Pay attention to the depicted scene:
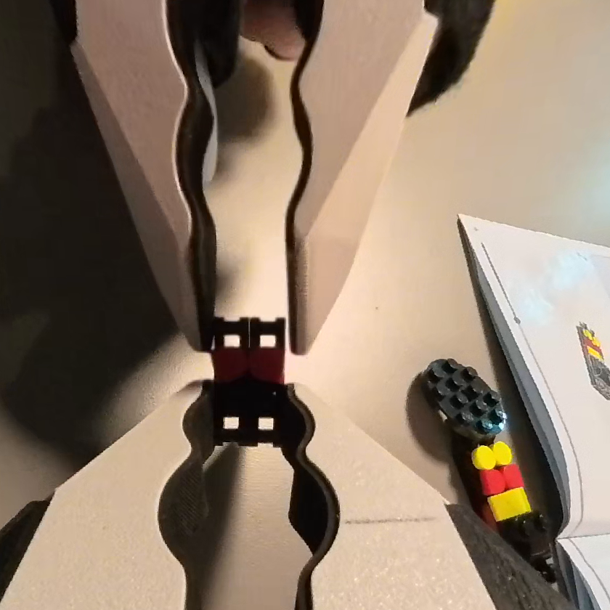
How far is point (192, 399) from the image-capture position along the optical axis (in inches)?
4.72

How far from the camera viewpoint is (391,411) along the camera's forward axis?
189mm

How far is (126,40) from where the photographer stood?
12.4 cm

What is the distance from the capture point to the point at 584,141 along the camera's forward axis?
1.152ft

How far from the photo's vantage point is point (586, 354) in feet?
0.81

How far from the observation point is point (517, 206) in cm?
28.7

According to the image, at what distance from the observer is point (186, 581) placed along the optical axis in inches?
2.87

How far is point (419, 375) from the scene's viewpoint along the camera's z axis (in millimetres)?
204

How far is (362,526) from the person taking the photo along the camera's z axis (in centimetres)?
8.6
